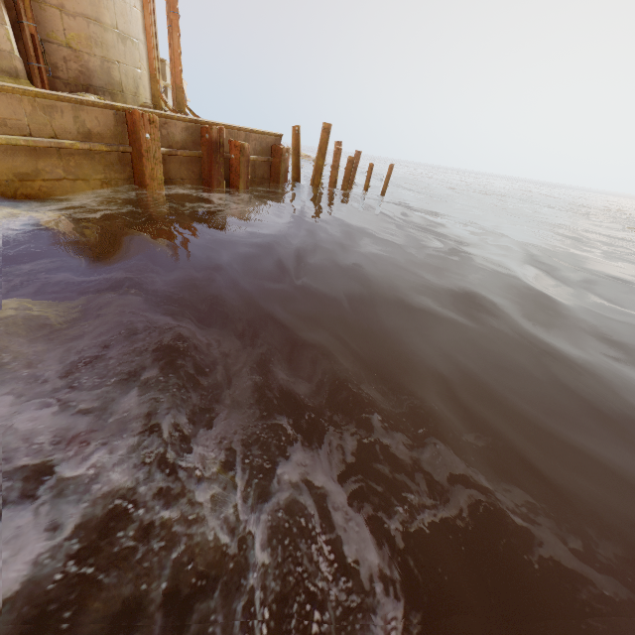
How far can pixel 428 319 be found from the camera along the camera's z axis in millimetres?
5230

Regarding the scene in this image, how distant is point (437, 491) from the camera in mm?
2510

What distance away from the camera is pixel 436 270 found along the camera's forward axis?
7.74 meters

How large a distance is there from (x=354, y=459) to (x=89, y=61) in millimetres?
9957

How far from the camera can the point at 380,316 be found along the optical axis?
202 inches

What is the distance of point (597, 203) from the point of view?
53.4 meters

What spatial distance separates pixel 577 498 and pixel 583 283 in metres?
8.04

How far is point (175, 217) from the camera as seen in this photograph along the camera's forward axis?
762 cm

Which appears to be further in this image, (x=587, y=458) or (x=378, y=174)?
(x=378, y=174)

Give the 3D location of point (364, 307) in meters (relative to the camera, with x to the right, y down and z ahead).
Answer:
(0.79, -0.18, 5.35)

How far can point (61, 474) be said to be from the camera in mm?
2043

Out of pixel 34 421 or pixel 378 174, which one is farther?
pixel 378 174

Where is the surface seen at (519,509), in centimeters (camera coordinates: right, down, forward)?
(157, 149, 247)

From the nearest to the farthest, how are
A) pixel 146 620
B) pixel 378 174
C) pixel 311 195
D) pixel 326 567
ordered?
pixel 146 620
pixel 326 567
pixel 311 195
pixel 378 174

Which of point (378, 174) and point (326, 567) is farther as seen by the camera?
point (378, 174)

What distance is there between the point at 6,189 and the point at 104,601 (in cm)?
624

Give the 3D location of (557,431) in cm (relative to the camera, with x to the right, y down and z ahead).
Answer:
(249, 118, 330)

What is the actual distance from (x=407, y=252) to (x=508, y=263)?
3123mm

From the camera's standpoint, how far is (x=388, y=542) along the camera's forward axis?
83.9 inches

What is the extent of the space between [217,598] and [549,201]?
50.7 metres

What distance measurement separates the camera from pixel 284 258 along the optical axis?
23.0 ft

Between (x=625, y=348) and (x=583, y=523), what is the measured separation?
4.30 meters

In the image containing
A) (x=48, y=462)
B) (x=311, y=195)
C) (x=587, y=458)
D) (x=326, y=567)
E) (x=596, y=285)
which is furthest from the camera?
(x=311, y=195)
